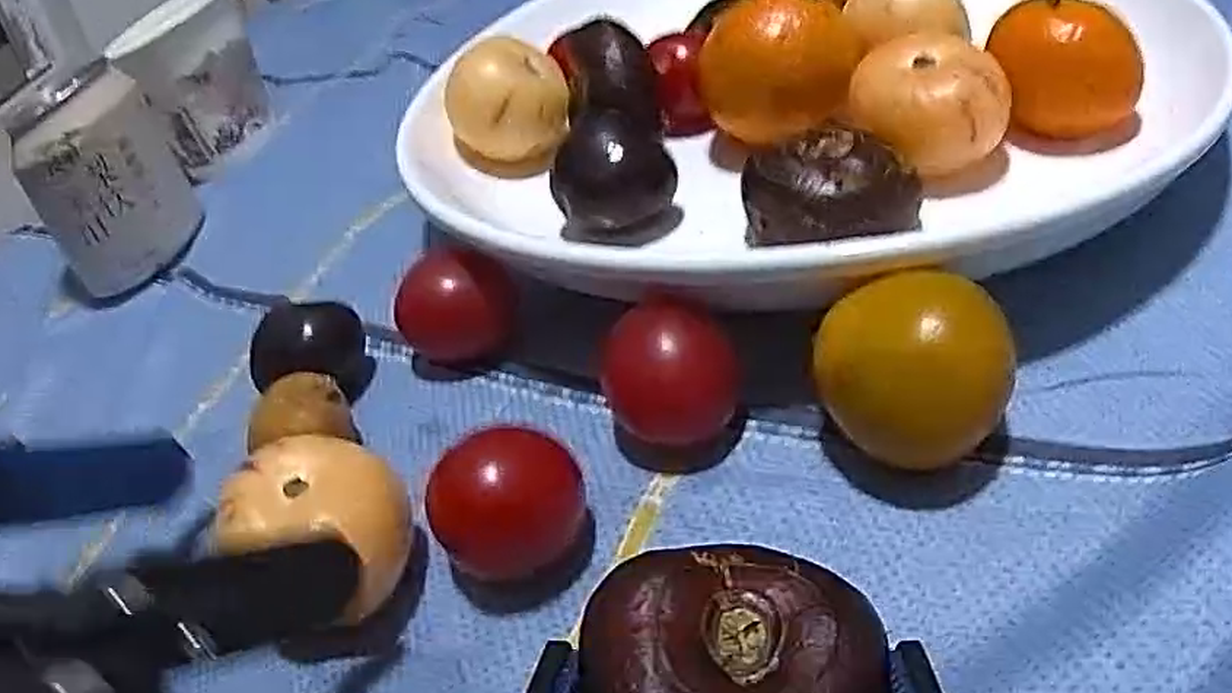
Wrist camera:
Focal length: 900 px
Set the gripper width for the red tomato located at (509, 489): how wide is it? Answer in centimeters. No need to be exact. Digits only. 3
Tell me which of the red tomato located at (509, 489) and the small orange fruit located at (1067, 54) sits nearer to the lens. red tomato
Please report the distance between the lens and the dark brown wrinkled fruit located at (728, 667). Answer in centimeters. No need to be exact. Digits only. 11
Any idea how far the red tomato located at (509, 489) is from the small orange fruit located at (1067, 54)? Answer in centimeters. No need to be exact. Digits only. 18
